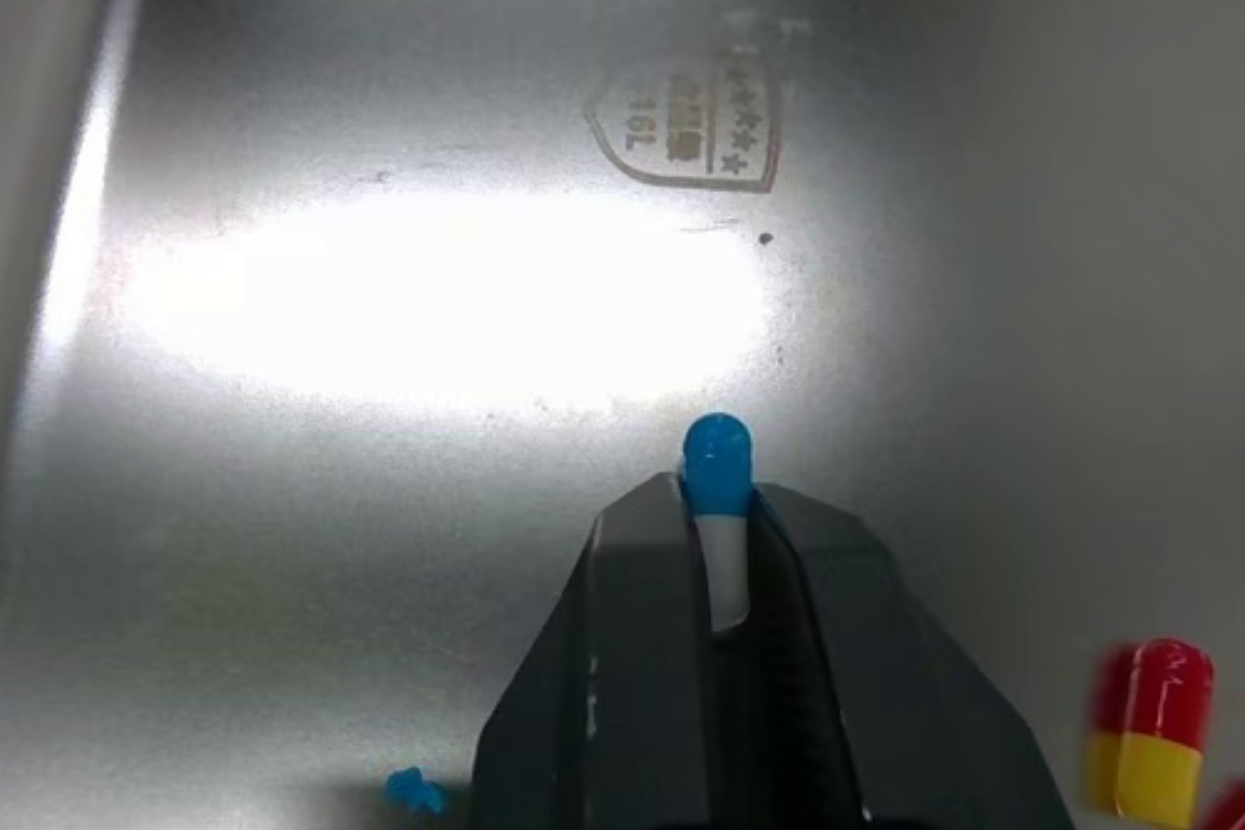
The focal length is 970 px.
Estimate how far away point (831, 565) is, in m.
0.077
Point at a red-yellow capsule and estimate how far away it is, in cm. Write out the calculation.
Position in the image: (1107, 716)
Opposite edges: (1096, 807), (1117, 647)
Span in the image = sqrt((1117 - 1096)^2 + (807 - 647)^2) = 161 px
True span ≈ 1.7 cm
Depth = focal length * true span / span in the image = 970 * 1.7 / 161 = 10.2 cm
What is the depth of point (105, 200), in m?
0.109
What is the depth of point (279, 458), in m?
0.102
